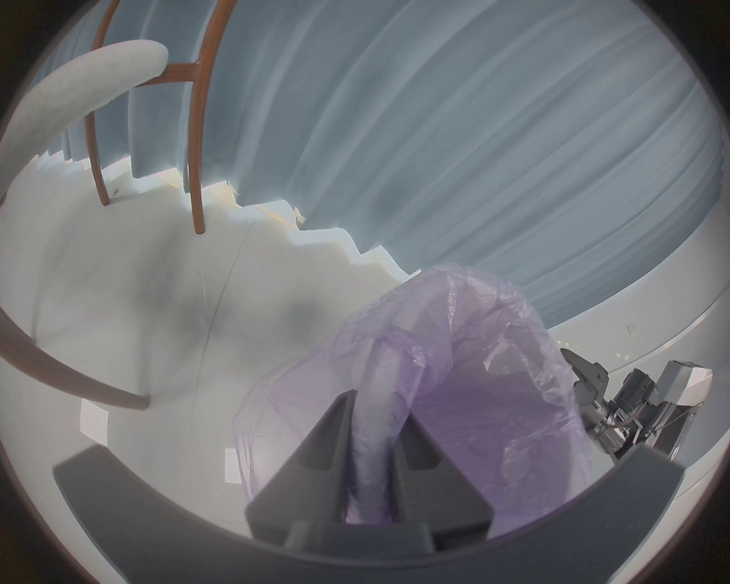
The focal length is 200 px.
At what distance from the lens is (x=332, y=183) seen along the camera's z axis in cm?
44.7

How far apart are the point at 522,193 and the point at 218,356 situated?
2.838 ft

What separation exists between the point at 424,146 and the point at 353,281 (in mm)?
450

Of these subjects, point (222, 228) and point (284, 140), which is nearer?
point (284, 140)

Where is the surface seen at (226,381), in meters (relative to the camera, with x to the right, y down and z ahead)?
(-0.282, 0.180, 0.330)

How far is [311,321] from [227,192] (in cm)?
48.0

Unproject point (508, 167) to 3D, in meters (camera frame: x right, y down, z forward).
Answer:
(0.402, -0.350, 0.418)

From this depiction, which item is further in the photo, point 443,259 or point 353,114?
point 443,259

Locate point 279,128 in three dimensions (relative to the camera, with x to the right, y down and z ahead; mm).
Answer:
(-190, -364, 340)

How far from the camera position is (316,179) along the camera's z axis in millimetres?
459

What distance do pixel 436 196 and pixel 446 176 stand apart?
0.483 feet

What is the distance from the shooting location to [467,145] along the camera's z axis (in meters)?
0.364

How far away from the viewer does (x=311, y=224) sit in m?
0.569

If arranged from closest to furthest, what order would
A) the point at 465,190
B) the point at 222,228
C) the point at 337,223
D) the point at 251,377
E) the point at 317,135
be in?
the point at 251,377 < the point at 317,135 < the point at 222,228 < the point at 465,190 < the point at 337,223

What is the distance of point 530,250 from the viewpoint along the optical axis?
675mm

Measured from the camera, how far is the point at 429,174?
449 mm

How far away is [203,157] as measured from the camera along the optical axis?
35.4 cm

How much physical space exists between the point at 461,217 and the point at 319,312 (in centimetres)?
52.3

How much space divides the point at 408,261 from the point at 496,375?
2.064 feet

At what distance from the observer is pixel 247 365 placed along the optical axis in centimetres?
36.9

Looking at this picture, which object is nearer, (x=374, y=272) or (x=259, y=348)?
(x=259, y=348)

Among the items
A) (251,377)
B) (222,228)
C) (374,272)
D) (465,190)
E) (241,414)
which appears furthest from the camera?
(374,272)

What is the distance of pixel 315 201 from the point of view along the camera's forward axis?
1.592 ft
